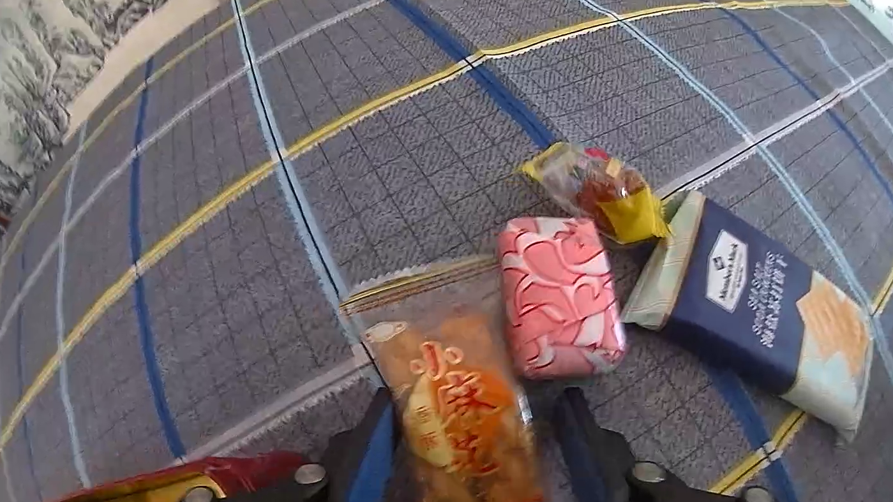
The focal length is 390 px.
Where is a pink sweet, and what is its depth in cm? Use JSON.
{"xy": [565, 329], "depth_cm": 11.0}
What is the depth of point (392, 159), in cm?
15.9
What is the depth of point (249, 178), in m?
0.163
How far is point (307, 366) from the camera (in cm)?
13.5
